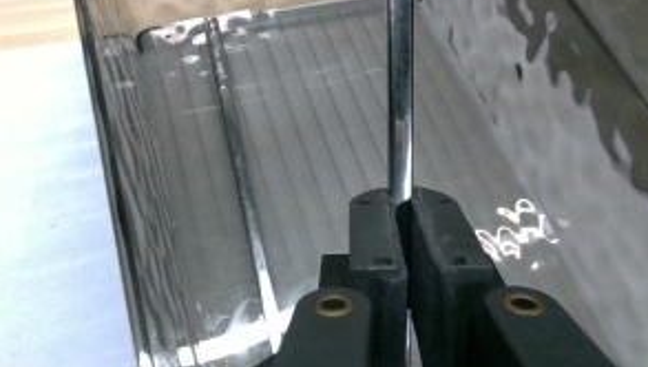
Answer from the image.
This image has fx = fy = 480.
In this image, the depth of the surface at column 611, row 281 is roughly 6.7 in.
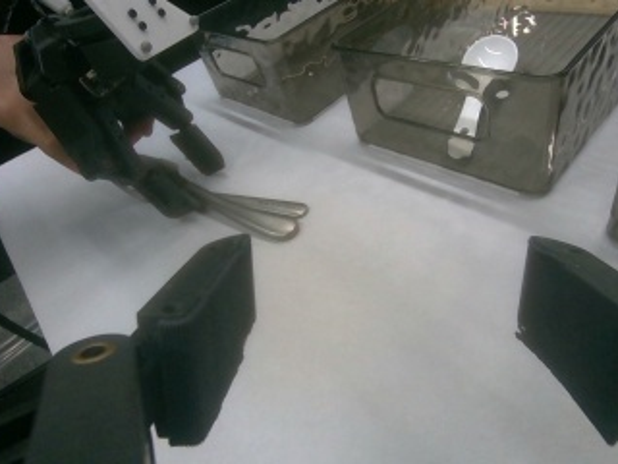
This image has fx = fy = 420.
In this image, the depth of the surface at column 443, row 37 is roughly 14.1 in.
